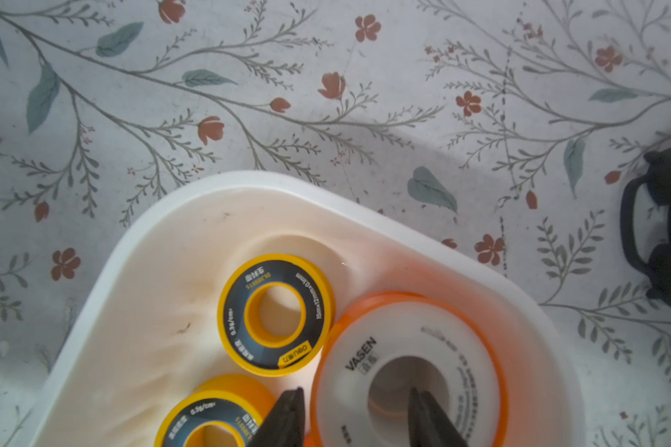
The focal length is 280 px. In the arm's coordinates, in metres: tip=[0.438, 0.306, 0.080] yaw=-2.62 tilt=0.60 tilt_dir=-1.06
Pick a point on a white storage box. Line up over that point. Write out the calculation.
White storage box: at (143, 348)
Spot straight below the gripper: (356, 401)
Error right in the image ≈ -0.085 m
Error up in the image ≈ 0.014 m
Image right, in the arm's axes = (cos(yaw), sin(yaw)) = (cos(-2.62), sin(-2.62)) = (-0.867, -0.498)
Image up, in the arm's axes = (-sin(yaw), cos(yaw)) = (0.498, -0.867)
Move = error right · image right + error up · image up = -0.085 · (-0.867, -0.498) + 0.014 · (0.498, -0.867) = (0.081, 0.030) m
New position = tip + move = (0.438, 0.306) + (0.081, 0.030) = (0.519, 0.336) m
Length of the move = √(0.081² + 0.030²) = 0.086 m
Lined up before moving (within 0.02 m)? 0.086 ≥ 0.02, so no
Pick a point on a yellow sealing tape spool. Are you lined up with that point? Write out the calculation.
Yellow sealing tape spool: at (270, 355)
Spot straight below the gripper: (356, 401)
Error right in the image ≈ -0.041 m
Error up in the image ≈ 0.007 m
Image right, in the arm's axes = (cos(yaw), sin(yaw)) = (cos(-2.62), sin(-2.62)) = (-0.867, -0.498)
Image up, in the arm's axes = (-sin(yaw), cos(yaw)) = (0.498, -0.867)
Move = error right · image right + error up · image up = -0.041 · (-0.867, -0.498) + 0.007 · (0.498, -0.867) = (0.039, 0.014) m
New position = tip + move = (0.438, 0.306) + (0.039, 0.014) = (0.477, 0.320) m
Length of the move = √(0.039² + 0.014²) = 0.041 m
Lined up (within 0.02 m)? 0.041 ≥ 0.02, so no
